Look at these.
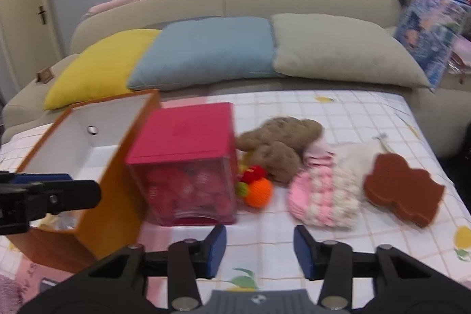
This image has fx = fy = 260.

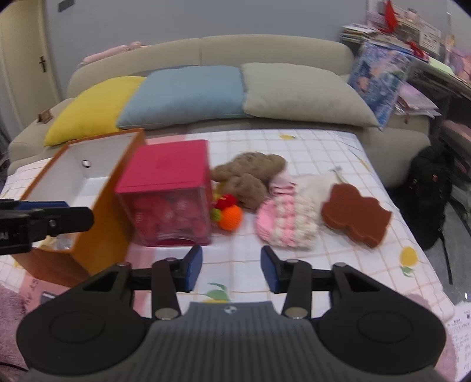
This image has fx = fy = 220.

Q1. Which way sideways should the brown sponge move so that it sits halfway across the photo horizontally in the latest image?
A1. left

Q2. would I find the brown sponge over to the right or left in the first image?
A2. right

